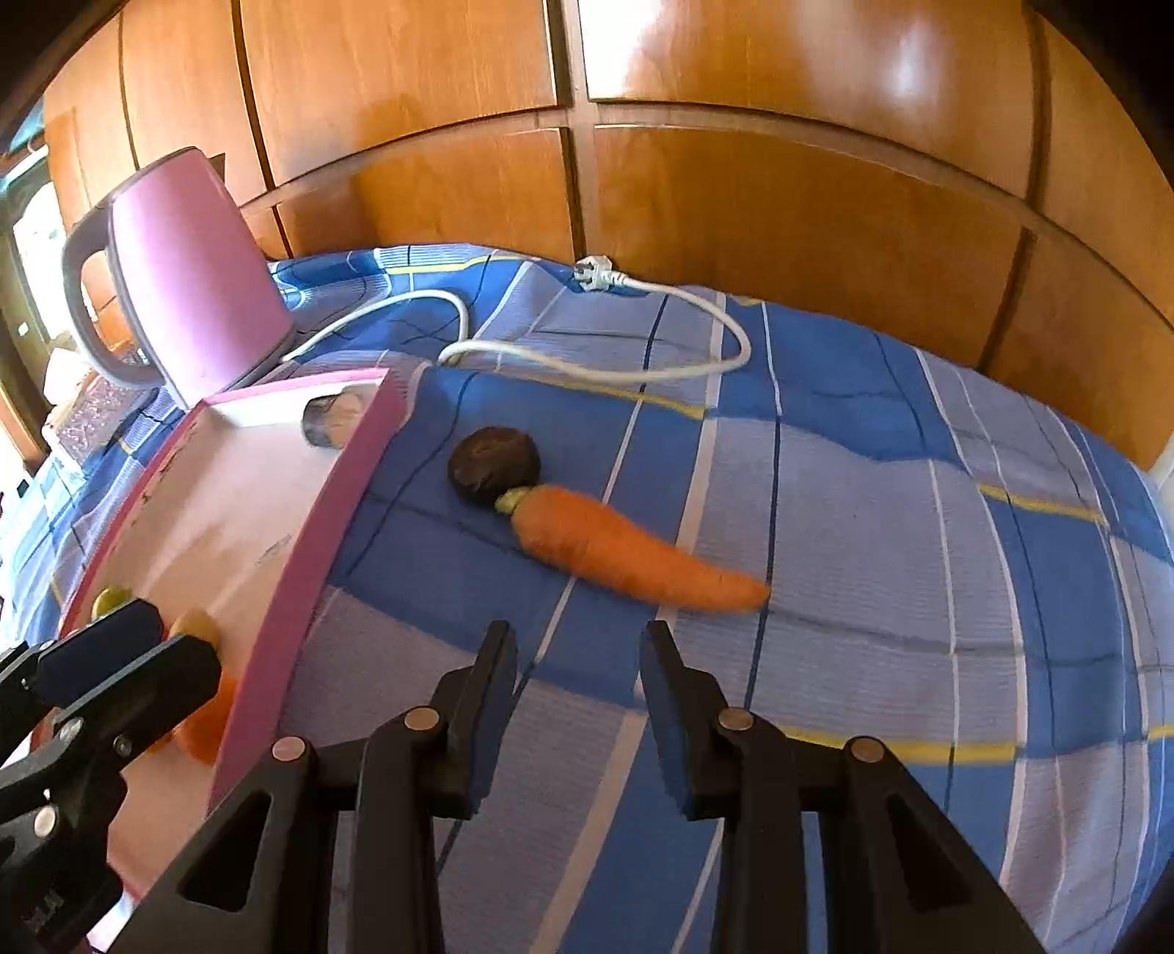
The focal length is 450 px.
Which direction, right or left, gets the blue checked cloth at column 907, row 564 over to the carrot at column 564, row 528?
left
So in this shot, is the dark round fruit at column 495, row 461 right or left of the blue checked cloth at column 907, row 564?
left
With an aperture of 60 millimetres, is the gripper too narrow for the carrot? (Y/N)
N.
